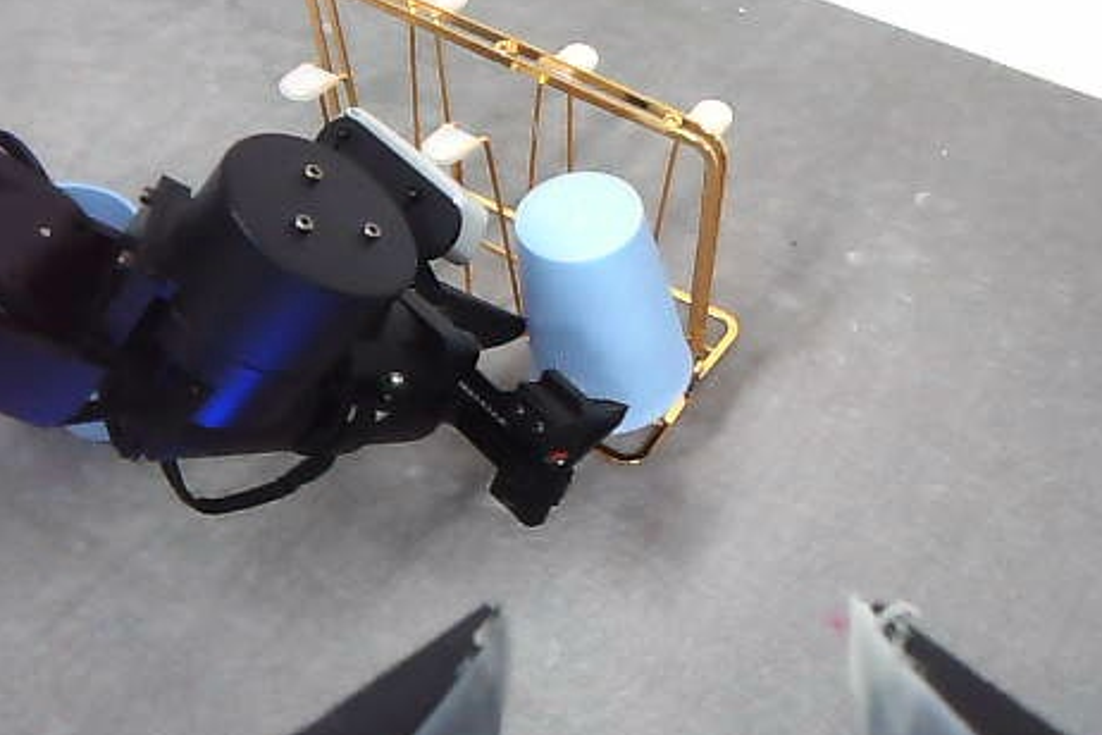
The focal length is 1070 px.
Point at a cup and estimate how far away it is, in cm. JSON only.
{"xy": [602, 297], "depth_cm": 46.1}
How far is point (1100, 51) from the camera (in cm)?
79.9
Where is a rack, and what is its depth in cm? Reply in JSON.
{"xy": [709, 189], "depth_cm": 48.7}
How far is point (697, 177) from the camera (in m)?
0.708
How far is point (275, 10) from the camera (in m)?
0.762
